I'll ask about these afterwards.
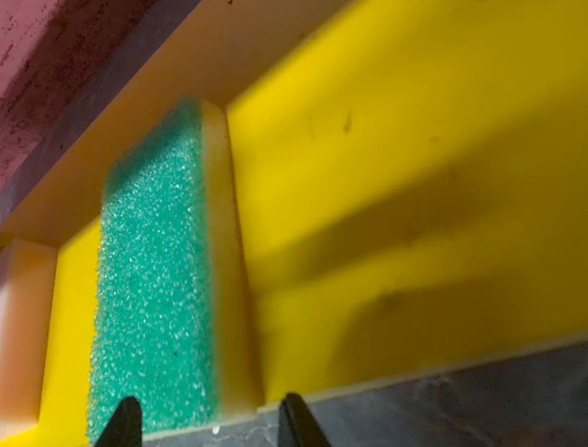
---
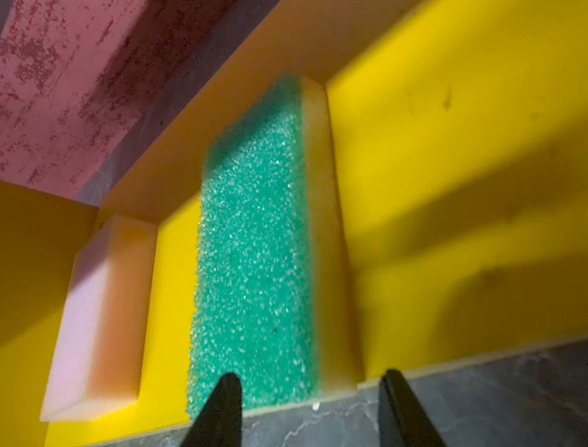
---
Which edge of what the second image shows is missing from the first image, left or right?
left
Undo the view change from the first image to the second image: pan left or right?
right
